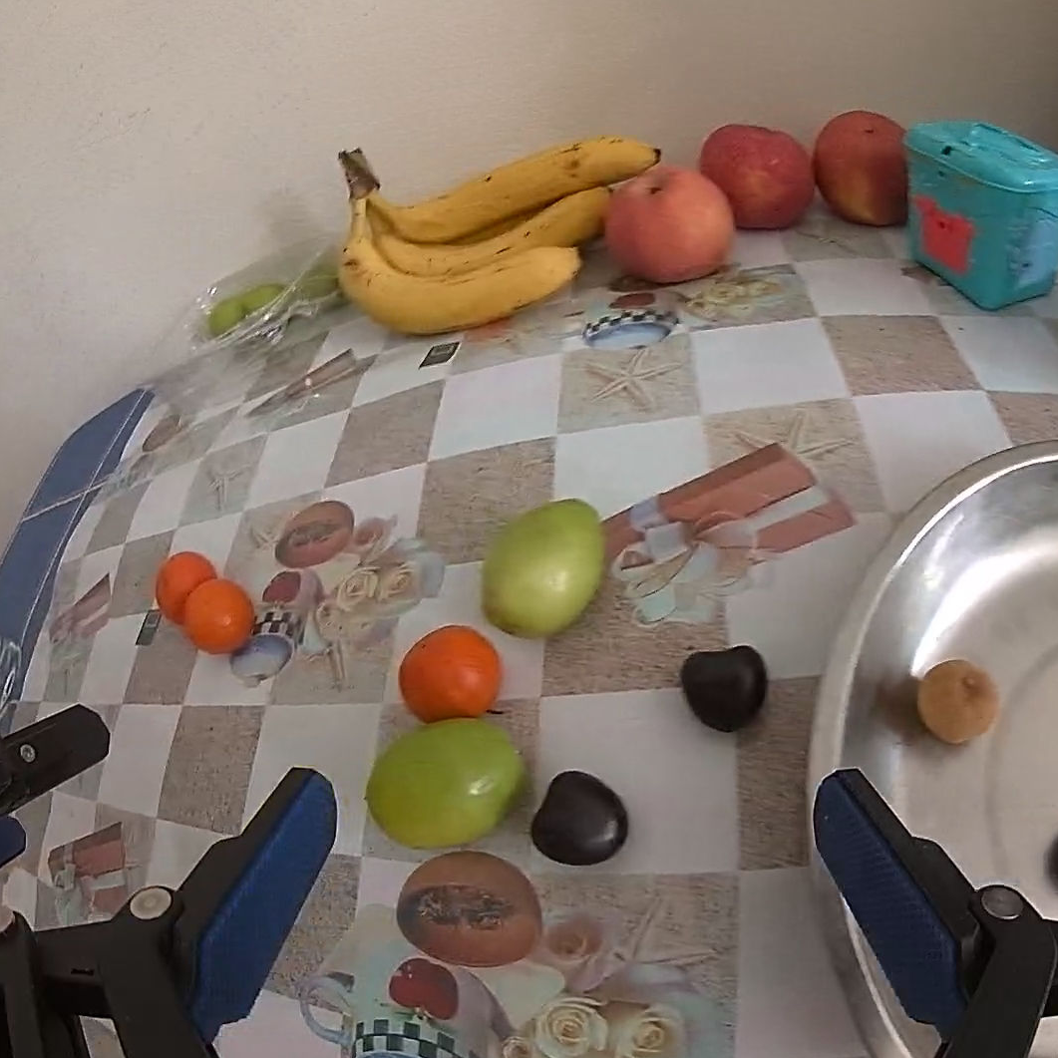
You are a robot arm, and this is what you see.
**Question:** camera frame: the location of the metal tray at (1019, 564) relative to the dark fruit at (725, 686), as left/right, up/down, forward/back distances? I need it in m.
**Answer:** Right by 0.112 m, up by 0.037 m, back by 0.000 m.

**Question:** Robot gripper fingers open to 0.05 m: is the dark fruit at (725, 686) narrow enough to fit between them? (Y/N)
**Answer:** Y.

